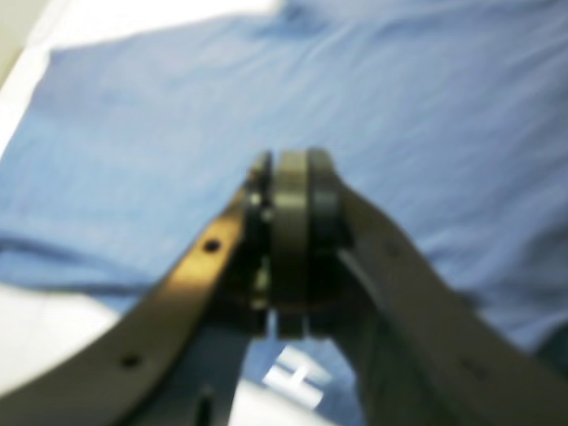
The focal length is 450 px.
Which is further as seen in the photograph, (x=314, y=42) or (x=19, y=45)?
(x=19, y=45)

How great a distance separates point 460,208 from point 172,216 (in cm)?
22.4

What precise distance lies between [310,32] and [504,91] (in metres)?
0.176

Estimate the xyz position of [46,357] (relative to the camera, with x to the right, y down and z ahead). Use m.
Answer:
(-0.194, 0.118, 0.373)

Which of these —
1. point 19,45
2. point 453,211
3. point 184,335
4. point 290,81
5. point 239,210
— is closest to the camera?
point 184,335

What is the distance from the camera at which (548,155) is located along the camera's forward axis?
0.831 ft

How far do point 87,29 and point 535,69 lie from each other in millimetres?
520

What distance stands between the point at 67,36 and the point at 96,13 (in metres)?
0.050

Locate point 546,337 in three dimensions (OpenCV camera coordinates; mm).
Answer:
(130, 62, 216)

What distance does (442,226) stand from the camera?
26.5 centimetres

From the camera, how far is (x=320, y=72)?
362 millimetres

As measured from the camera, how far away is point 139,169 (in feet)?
1.363

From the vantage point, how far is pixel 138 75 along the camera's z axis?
0.477 metres

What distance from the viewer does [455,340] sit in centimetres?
6.2

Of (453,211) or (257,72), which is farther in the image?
(257,72)

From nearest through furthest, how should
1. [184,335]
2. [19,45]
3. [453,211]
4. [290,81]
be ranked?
1. [184,335]
2. [453,211]
3. [290,81]
4. [19,45]

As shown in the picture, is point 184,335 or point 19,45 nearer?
point 184,335

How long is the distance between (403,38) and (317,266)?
0.294 m

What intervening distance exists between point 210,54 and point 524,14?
27.4cm

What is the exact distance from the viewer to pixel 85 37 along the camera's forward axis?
1.846ft

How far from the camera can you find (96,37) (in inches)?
21.73

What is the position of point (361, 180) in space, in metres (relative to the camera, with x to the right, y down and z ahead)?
(0.053, -0.022, 0.303)

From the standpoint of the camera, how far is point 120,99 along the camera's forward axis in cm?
47.5
